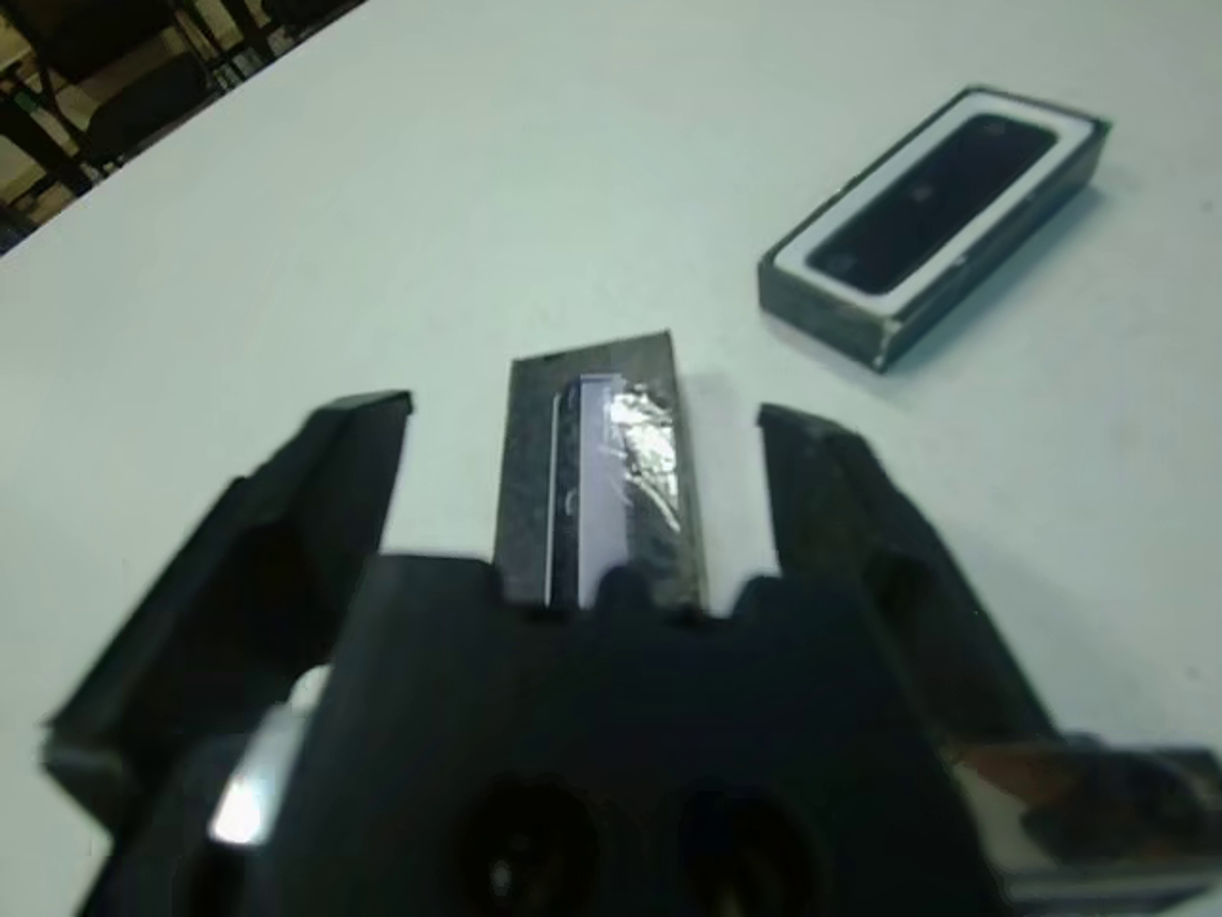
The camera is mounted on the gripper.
Prompt: How much is the width of the black box at (871,306) (millimetres)? Roughly is fine.
Response: approximately 51 millimetres

Prompt: The black box at (871,306), length end to end (millimetres)? Roughly is fine.
Response: approximately 106 millimetres

